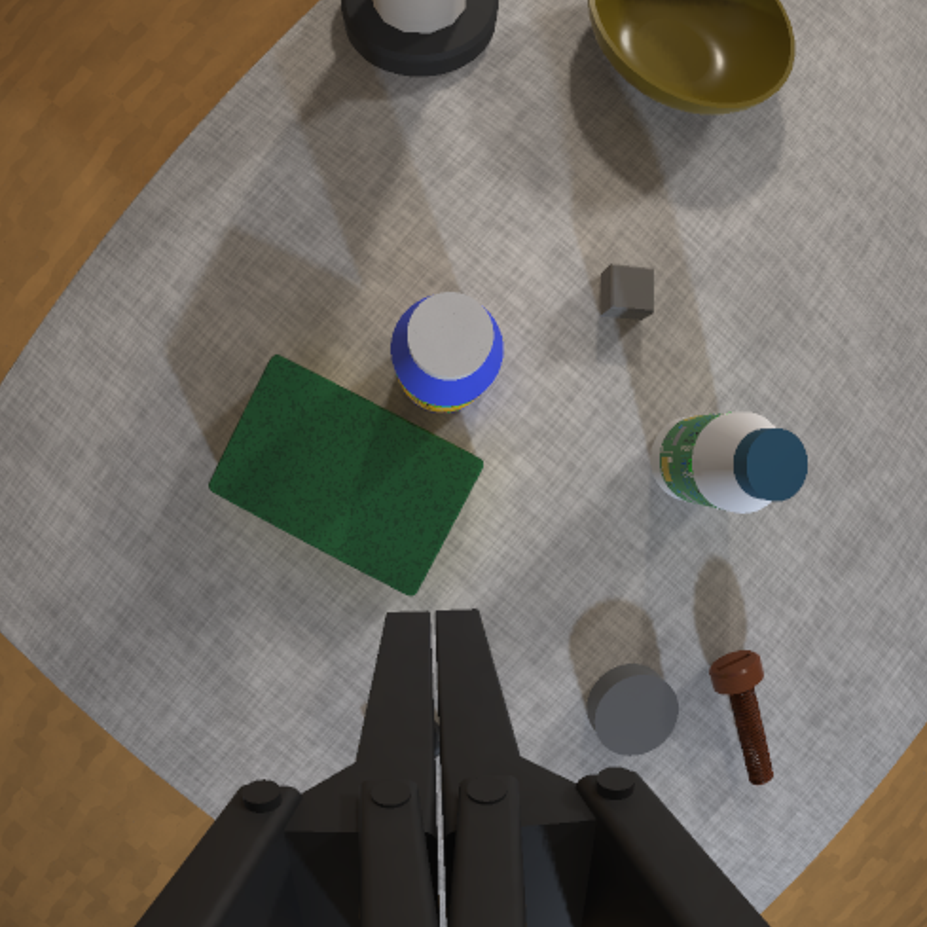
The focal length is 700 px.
From the wrist cam's point of view, where is the bottle near [446, 351] relative to the gripper's aim, horizontally and vertically? Reply in plain English. Answer: Just 6 mm to the right and 52 mm up.
From the wrist cam's point of view, where is the bottle near [728, 461] relative to the gripper's aim, horizontally and vertically? Reply in plain English. Answer: Just 128 mm to the right and 7 mm up.
From the wrist cam's point of view, where is the bowl near [692, 33] relative to the gripper's aim, horizontally and vertically? Reply in plain English. Answer: Just 164 mm to the right and 247 mm up.
From the wrist cam's point of view, where is the cube near [626, 292] relative to the gripper's aim, horizontally and vertically? Reply in plain English. Answer: Just 101 mm to the right and 77 mm up.
From the wrist cam's point of view, where is the bolt near [738, 685] relative to the gripper's aim, horizontally and vertically? Reply in plain English. Answer: Just 168 mm to the right and 122 mm down.
From the wrist cam's point of view, where is the cylinder near [632, 709] relative to the gripper's aim, horizontally and vertically? Reply in plain English. Answer: Just 111 mm to the right and 137 mm down.
What is the projected distance from the fingertips to the bottle near [728, 461] along the approach direction? Reply in plain English. Answer: 150 mm.
